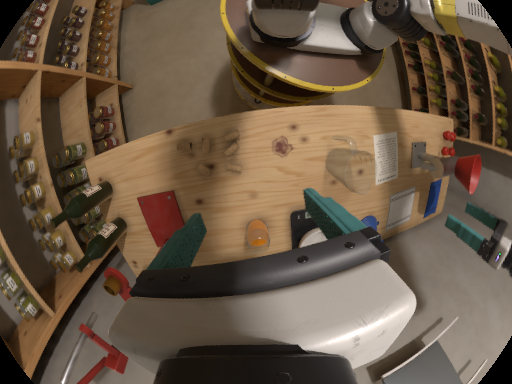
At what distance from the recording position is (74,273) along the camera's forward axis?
19.16 inches

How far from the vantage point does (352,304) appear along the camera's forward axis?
0.122ft

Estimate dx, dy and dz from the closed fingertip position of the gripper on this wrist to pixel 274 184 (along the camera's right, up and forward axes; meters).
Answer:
(0.063, 0.045, 0.386)

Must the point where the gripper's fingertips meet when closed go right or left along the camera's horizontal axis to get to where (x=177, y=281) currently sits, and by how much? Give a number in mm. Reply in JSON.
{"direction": "left", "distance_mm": 31}

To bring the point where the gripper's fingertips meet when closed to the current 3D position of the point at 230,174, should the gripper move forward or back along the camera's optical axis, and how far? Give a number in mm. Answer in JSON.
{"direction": "forward", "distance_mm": 365}

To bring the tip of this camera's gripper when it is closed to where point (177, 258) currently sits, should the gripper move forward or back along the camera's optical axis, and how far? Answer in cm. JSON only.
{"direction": "back", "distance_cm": 7.1}

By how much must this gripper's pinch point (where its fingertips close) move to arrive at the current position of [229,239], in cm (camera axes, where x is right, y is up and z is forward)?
(-9.5, -15.5, 45.0)

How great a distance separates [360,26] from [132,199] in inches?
36.29

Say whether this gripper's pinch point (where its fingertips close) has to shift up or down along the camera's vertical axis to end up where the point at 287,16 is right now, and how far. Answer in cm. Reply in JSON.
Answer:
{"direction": "up", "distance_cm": 39.9}

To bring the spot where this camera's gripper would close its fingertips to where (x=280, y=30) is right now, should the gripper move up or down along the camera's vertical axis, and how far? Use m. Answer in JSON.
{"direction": "up", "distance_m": 0.393}

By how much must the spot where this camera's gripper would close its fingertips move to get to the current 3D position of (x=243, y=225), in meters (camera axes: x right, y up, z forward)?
(-0.041, -0.098, 0.432)

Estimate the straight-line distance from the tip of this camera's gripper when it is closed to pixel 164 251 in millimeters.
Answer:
99

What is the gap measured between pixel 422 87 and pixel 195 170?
1.891 meters

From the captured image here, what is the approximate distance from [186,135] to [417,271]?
1.024 metres

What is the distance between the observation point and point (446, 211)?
0.710 m

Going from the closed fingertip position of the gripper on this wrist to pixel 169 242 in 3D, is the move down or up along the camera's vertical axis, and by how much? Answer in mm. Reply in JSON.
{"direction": "down", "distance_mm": 20}

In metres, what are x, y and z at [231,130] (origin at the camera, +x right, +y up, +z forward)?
(-0.073, 0.183, 0.502)

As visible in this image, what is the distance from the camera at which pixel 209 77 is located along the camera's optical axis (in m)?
1.123

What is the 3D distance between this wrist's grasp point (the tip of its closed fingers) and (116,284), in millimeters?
357

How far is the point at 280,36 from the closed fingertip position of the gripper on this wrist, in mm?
416
